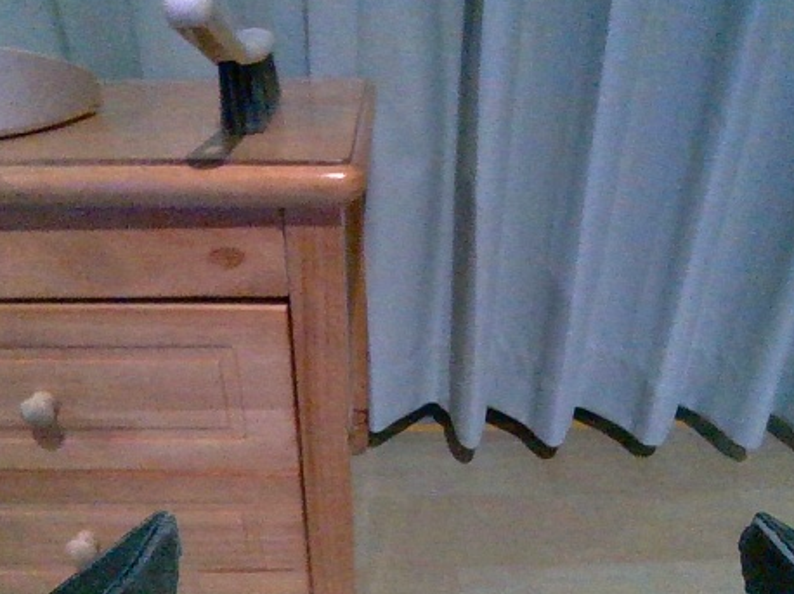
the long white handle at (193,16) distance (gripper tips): 17.2 in.
